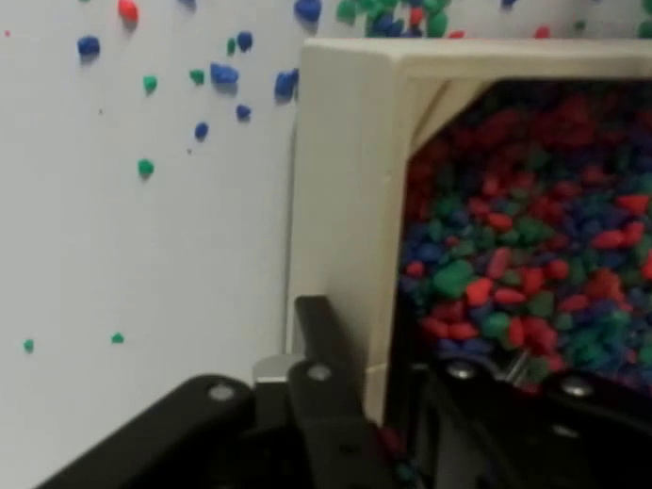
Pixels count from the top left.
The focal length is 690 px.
Estimate the distance from the camera to the spot at (184, 412). Answer: ~4 inches
Estimate the distance from the camera to the spot at (263, 150). Answer: ~8 inches
Estimate the distance from the camera to the spot at (220, 221). Answer: ~8 inches
Estimate the distance from the camera to the spot at (459, 71). Answer: ~5 inches
Estimate the distance from the camera to the spot at (47, 109). Answer: ~7 inches
Estimate the distance from the camera to the spot at (348, 269). Answer: ~6 inches
The spot at (285, 12) is how far from the camera? Answer: ~8 inches
What is the direct line distance between the spot at (47, 109) and the spot at (459, 71)? Answer: ~5 inches
